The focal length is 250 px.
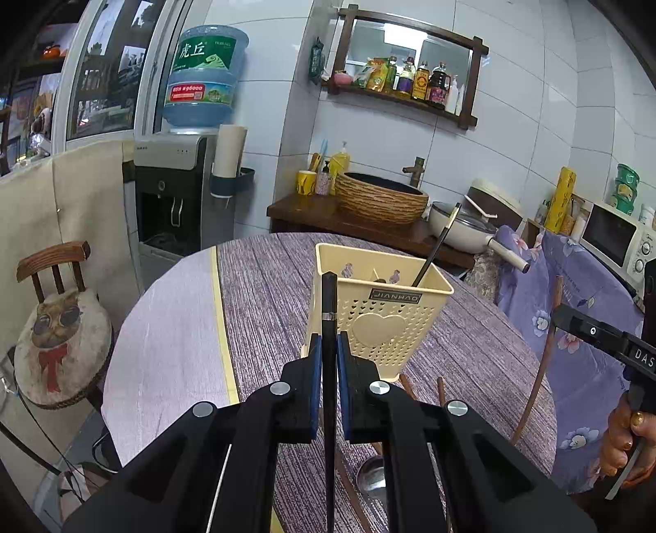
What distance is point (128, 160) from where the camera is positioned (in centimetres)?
60.1

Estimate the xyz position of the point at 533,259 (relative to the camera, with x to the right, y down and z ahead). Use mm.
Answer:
(810, -64, 753)

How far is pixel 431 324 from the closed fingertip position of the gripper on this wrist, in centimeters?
16.8

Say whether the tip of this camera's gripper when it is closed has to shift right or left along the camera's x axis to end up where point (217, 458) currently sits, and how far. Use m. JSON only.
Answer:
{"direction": "left", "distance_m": 0.032}

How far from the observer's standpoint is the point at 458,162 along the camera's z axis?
104.1 centimetres

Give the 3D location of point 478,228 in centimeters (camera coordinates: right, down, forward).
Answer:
(52.6, -16.6, 76.1)

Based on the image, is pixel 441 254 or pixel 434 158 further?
pixel 434 158

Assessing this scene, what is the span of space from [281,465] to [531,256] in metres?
1.055

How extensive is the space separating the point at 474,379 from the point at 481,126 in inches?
47.58

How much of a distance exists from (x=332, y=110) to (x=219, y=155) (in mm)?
692

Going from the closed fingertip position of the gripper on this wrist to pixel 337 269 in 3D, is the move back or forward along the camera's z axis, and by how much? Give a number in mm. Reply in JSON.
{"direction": "forward", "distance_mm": 151}

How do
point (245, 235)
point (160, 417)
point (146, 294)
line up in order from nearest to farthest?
point (160, 417), point (146, 294), point (245, 235)

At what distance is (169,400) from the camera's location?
8.38 inches

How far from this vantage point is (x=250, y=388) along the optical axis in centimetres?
25.7

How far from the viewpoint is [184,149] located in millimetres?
577

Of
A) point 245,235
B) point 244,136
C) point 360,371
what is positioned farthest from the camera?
point 245,235

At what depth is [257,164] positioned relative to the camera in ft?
2.792

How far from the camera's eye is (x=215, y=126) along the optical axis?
69.0cm

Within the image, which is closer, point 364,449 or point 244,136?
point 364,449

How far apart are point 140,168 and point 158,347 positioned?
716 millimetres

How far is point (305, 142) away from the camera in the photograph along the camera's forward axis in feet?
3.457

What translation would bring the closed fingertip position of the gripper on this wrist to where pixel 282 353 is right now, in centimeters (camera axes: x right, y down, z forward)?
(-6.1, 6.8, 18.8)

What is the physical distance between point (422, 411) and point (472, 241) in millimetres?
862

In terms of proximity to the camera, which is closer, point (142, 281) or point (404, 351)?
point (404, 351)

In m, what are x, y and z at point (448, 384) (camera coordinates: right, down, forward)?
(0.175, 0.160, 0.313)

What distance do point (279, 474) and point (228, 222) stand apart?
920 mm

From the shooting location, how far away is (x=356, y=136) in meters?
1.085
